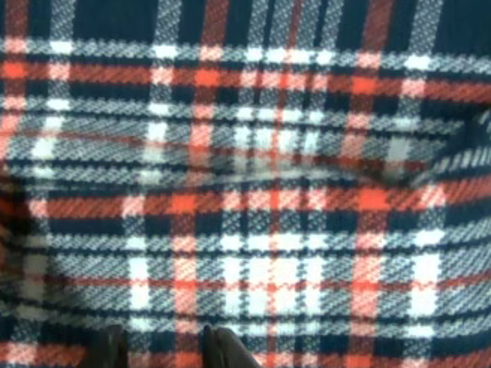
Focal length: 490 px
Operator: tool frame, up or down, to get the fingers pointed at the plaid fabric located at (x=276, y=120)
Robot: Up.
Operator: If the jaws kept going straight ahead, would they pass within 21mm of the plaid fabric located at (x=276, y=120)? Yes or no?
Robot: No.
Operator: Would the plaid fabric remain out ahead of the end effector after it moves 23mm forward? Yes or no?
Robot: Yes.
